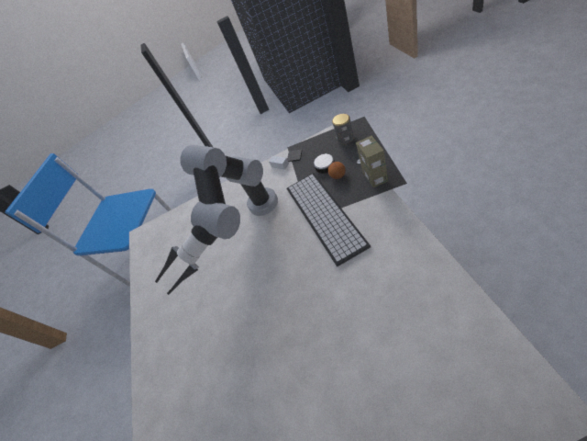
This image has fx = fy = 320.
nearer of pixel 249,151 and the can at pixel 343,129: the can at pixel 343,129
pixel 315,227/pixel 212,408 closer to camera: pixel 212,408
the box at pixel 372,161 range from camera: 44 in
closer to viewer pixel 323,168 vs pixel 167,342: pixel 167,342
the keyboard at pixel 327,220 depth (from camera): 46 in
pixel 325,234 depth: 45 in
depth reading for pixel 391,131: 91 in
3D dist the box at pixel 372,161 to the keyboard at pixel 327,220: 10 in
